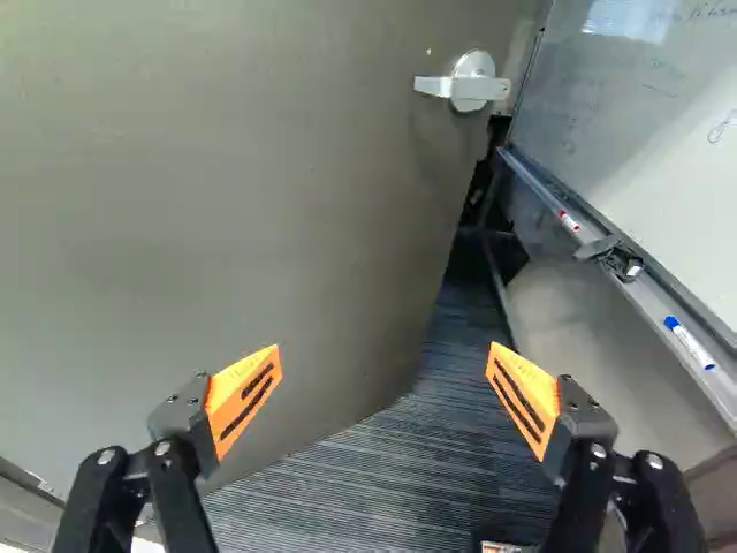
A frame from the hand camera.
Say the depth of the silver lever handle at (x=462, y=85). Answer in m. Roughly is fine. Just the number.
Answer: 0.38
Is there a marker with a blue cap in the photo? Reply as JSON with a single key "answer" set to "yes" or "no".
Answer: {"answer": "yes"}
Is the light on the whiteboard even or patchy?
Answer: Patchy, with bright and shaded areas
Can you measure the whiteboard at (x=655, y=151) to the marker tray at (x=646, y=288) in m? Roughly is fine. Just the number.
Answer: 0.35
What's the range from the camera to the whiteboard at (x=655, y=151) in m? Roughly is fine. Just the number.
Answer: 0.67
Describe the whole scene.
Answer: A large grey-brown door with a silver lever handle fills much of the view, above a dark striped carpet. On the right is a whiteboard with a ledge holding markers and a dark object. Two black gripper fingers with orange tips reach in from the bottom.
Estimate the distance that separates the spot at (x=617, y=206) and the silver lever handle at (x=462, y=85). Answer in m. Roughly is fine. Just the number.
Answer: 0.69
